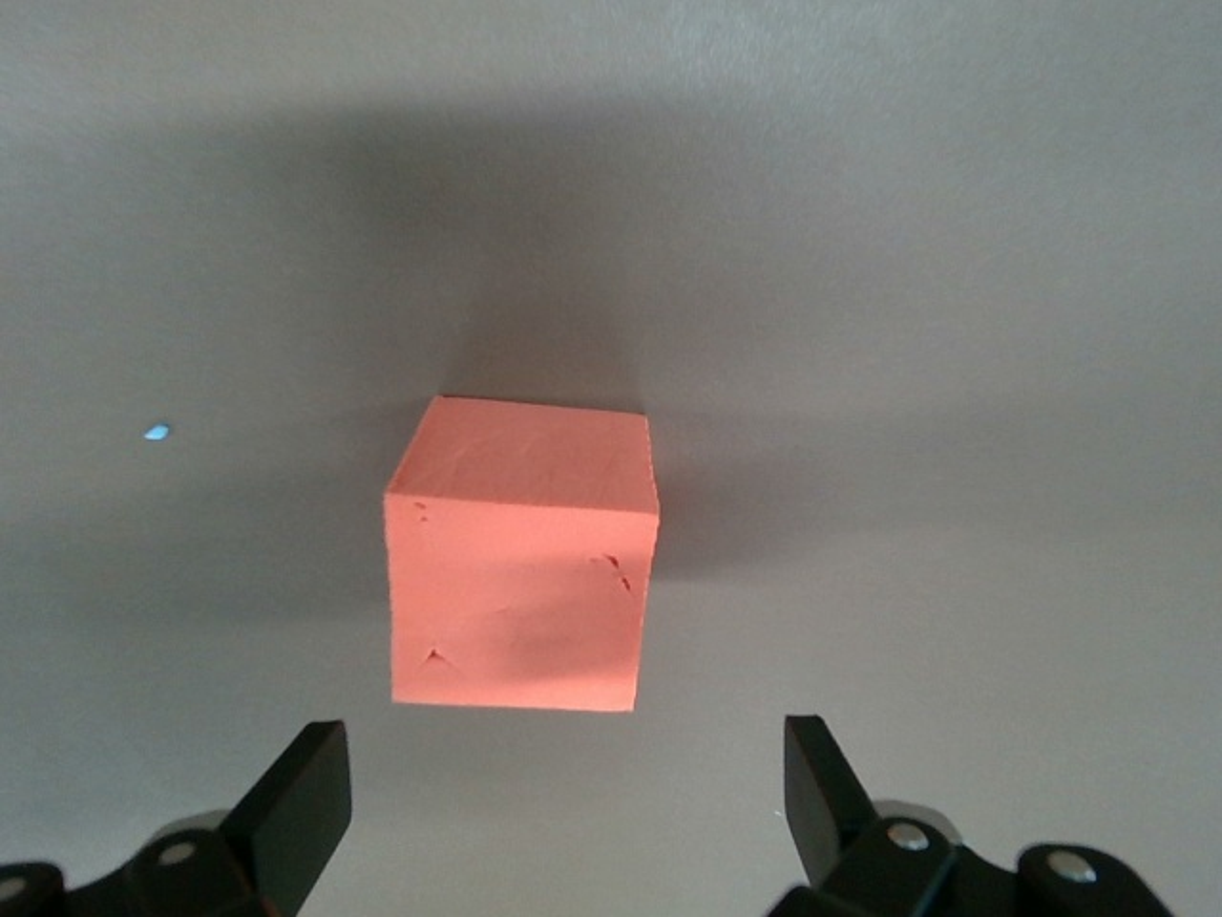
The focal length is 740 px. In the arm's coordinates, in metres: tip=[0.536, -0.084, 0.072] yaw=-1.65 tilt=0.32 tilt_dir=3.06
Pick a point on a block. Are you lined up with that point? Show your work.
Block: at (520, 554)
Spot straight below the gripper: (572, 642)
Gap right in the picture: about -0.012 m
Gap up in the picture: about 0.026 m
Picture right, in the arm's axes = (cos(yaw), sin(yaw)) = (cos(-1.65), sin(-1.65)) = (-0.079, -0.997)
Picture up, in the arm's axes = (-sin(yaw), cos(yaw)) = (0.997, -0.079)
Move = gap right * picture right + gap up * picture up = -0.012 * (-0.079, -0.997) + 0.026 * (0.997, -0.079) = (0.027, 0.010) m
New position = tip + move = (0.536, -0.084) + (0.027, 0.010) = (0.563, -0.074) m
Distance to move = sqrt(0.027^2 + 0.010^2) = 0.029 m
Lined up (within 0.02 m)? 0.029 >= 0.02, so no
